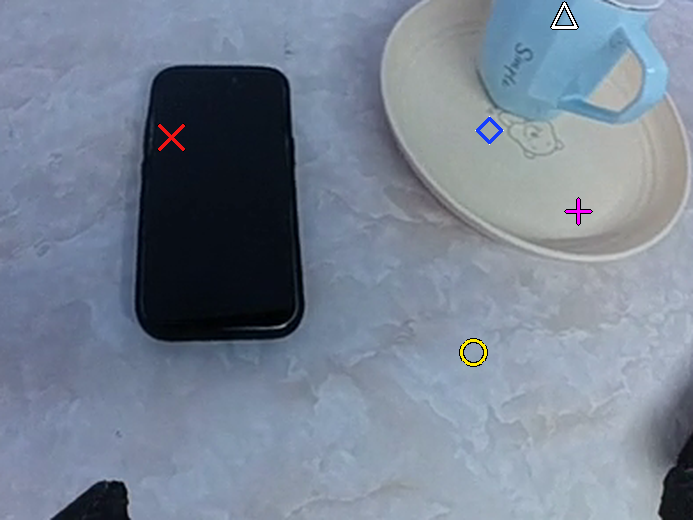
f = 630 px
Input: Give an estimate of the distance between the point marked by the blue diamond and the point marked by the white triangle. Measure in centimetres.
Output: 9.3cm
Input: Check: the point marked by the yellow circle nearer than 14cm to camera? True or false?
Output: false
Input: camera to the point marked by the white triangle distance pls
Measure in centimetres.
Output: 26.7cm
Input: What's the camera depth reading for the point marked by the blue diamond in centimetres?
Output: 34.9cm
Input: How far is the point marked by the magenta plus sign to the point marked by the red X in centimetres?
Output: 22.6cm
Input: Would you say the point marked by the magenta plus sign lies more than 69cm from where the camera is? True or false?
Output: false
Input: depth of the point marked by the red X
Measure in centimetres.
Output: 30.2cm
